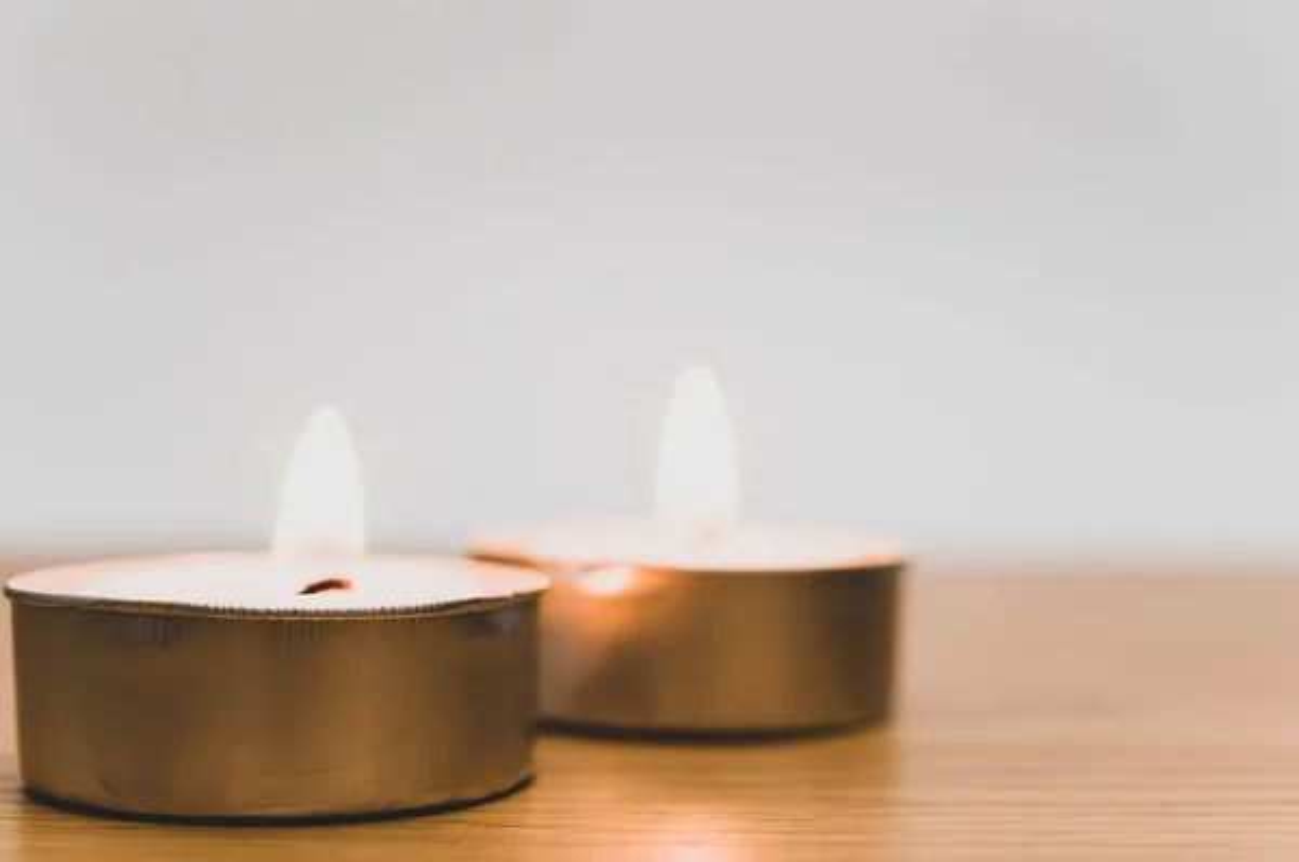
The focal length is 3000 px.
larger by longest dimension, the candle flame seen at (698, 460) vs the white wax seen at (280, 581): The white wax
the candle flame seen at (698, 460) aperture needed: 0.7 cm
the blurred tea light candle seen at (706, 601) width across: 3.6 cm
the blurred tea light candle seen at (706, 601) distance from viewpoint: 24.4 cm
